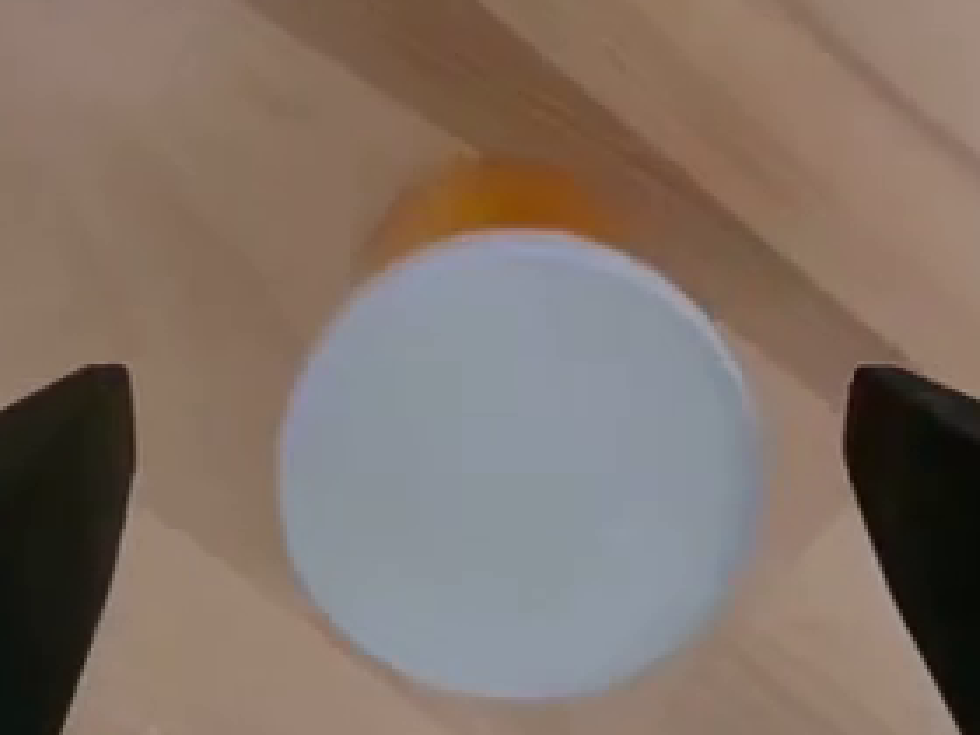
width of the white cap in scene (centimetres)	4
camera-to-white cap distance (centimetres)	10
